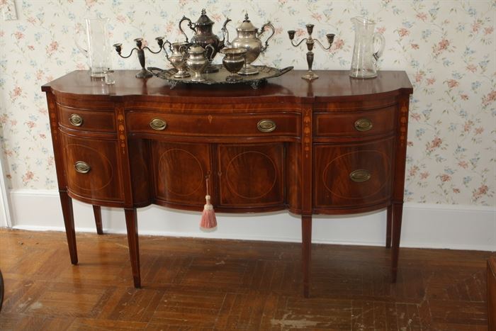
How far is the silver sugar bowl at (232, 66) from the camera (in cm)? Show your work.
Endpoints: (233, 47), (233, 81)
Physical size: about 14.7 cm
Size in the image = 81 - 47 = 34 px
Focal length: about 620 px
Depth = focal length * physical size / size in the image = 620 * 14.7 / 34 = 268.1 cm
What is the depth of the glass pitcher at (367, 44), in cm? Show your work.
Endpoints: (367, 18), (365, 78)
Physical size: about 27.5 cm
Size in the image = sqrt((367 - 365)^2 + (78 - 18)^2) = 60 px
Depth = focal length * physical size / size in the image = 620 * 27.5 / 60 = 284.2 cm
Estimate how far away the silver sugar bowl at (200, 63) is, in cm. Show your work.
Endpoints: (201, 45), (192, 81)
Physical size: about 16.0 cm
Size in the image = sqrt((201 - 192)^2 + (81 - 45)^2) = 37 px
Depth = focal length * physical size / size in the image = 620 * 16.0 / 37 = 268.1 cm
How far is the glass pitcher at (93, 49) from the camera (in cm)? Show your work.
Endpoints: (88, 18), (97, 78)
Physical size: about 28.9 cm
Size in the image = sqrt((97 - 88)^2 + (78 - 18)^2) = 61 px
Depth = focal length * physical size / size in the image = 620 * 28.9 / 61 = 293.7 cm
